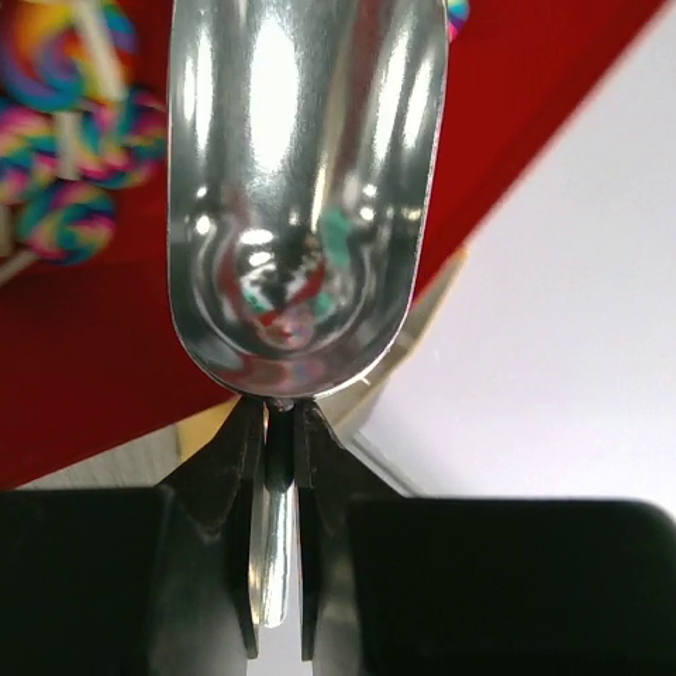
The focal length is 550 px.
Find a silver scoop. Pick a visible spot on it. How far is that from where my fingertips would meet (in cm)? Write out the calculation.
Where the fingertips would meet: at (280, 404), depth ≈ 14.9 cm
Silver scoop: at (306, 102), depth ≈ 12.4 cm
Ahead = object depth - fingertip depth = 12.4 - 14.9 = -2.5 cm
Right of the fingertips ≈ 0.6 cm
Down from the fingertips ≈ -7.1 cm
Distance = sqrt(ahead^2 + right^2 + down^2) = sqrt((-2.5)^2 + 0.6^2 + (-7.1)^2) = 7.6 cm
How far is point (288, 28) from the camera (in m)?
0.116
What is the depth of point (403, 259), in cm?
13.6
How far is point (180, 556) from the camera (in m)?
0.045
